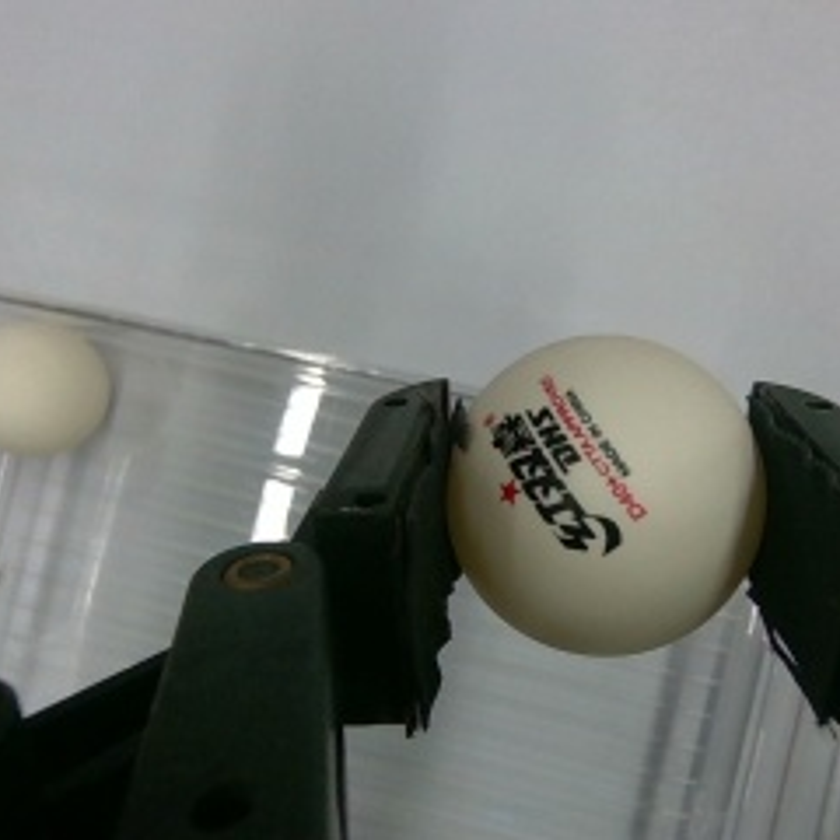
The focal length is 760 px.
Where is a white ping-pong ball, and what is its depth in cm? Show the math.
Position in the image: (29, 390)
Edges: (33, 323), (33, 453)
Span in pixels = 453 - 323 = 130 px
True span ≈ 3.7 cm
Distance = focal length · true span / span in pixels = 760 · 3.7 / 130 = 21.6 cm
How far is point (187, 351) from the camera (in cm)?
24.5
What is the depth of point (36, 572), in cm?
24.4
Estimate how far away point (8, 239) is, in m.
0.250
